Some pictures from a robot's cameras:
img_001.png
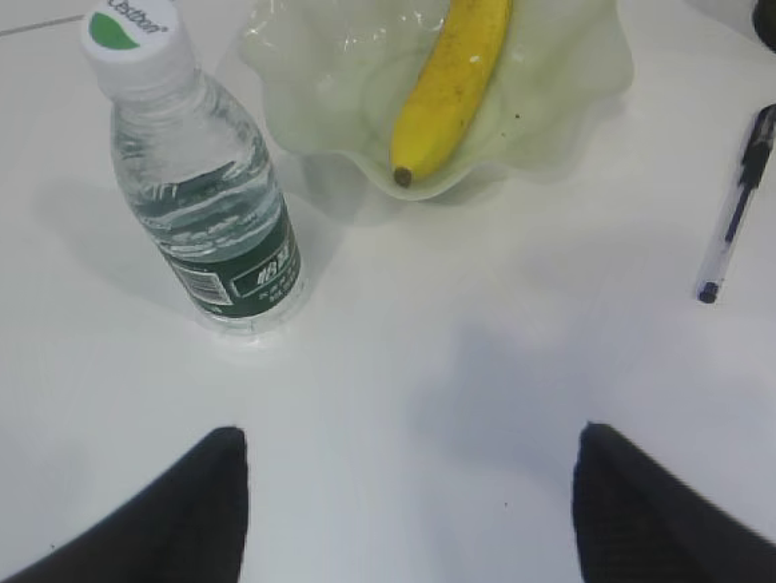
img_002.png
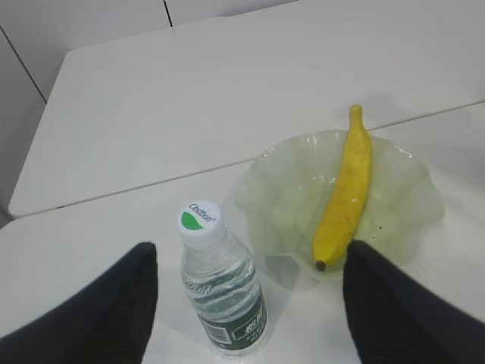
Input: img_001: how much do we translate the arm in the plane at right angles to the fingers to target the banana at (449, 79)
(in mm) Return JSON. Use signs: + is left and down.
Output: {"left_mm": -25, "down_mm": -54}
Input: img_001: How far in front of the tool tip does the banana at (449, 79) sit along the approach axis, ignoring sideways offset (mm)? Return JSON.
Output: {"answer_mm": 299}
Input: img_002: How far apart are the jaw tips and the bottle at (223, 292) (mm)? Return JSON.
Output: {"answer_mm": 169}
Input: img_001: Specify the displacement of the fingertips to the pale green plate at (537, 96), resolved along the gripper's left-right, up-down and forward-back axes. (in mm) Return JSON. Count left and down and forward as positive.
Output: {"left_mm": -83, "down_mm": -42, "forward_mm": 332}
